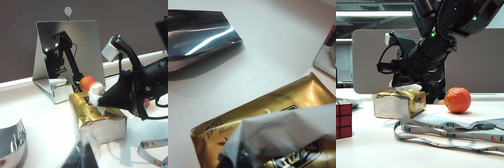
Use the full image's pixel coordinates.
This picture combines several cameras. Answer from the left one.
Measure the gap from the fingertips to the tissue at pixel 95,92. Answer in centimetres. ~21.0 cm
